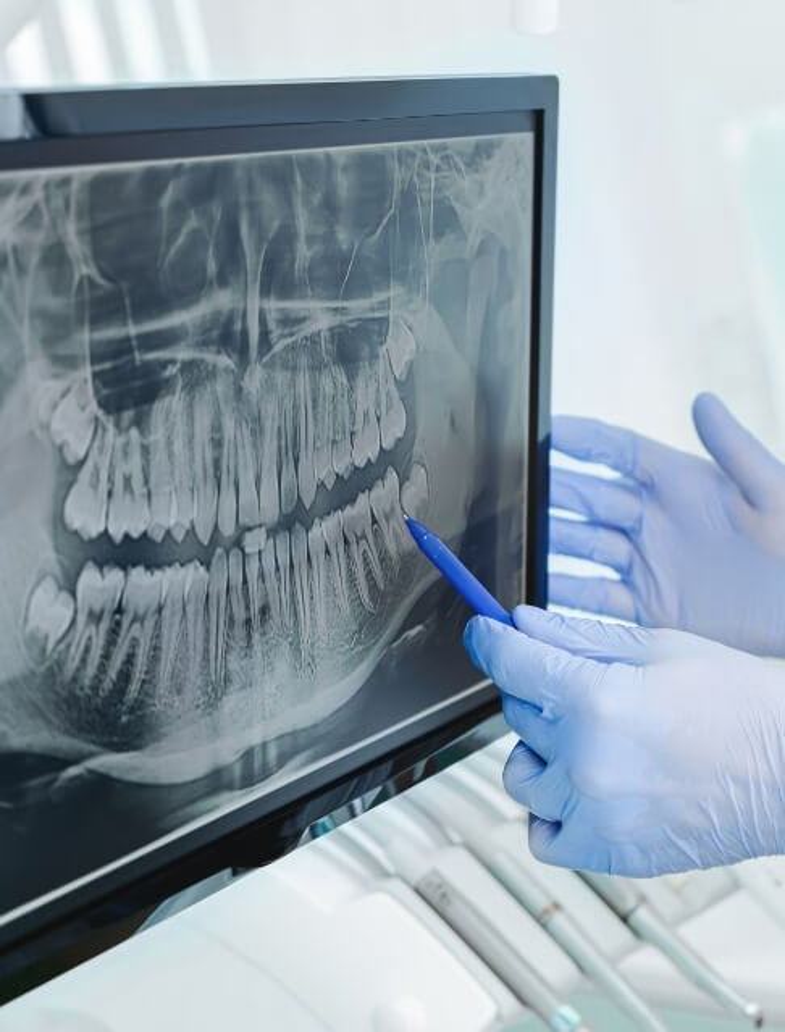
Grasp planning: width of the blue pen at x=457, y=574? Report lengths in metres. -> About 0.008 metres across.
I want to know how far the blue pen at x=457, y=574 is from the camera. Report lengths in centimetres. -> The depth is 59.9 centimetres.
